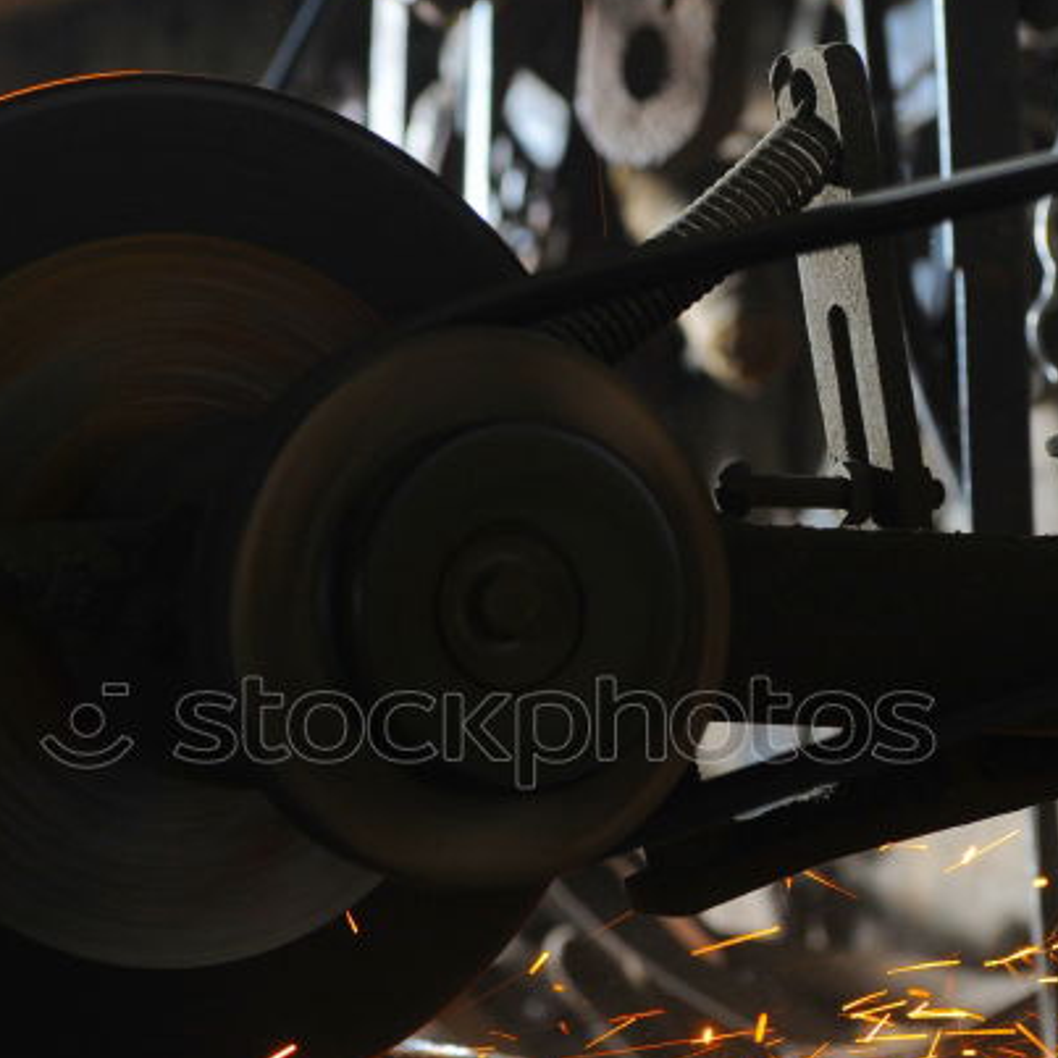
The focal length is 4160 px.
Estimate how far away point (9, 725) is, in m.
1.203
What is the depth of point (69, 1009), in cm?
122.1
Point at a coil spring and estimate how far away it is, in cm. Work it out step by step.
Pixel: (712, 213)
Opposite edges: (586, 350), (830, 127)
Apparent size = sqrt((830 - 586)^2 + (350 - 127)^2) = 331 px
Real size ≈ 10.4 cm
Distance from the camera = focal length * real size / apparent size = 4160 * 10.4 / 331 = 130.7 cm
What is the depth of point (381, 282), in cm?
125.2
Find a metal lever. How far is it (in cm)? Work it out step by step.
Pixel: (857, 308)
Opposite edges: (820, 51), (888, 523)
Apparent size = sqrt((888 - 820)^2 + (523 - 51)^2) = 477 px
Real size ≈ 15.9 cm
Distance from the camera = focal length * real size / apparent size = 4160 * 15.9 / 477 = 138.7 cm
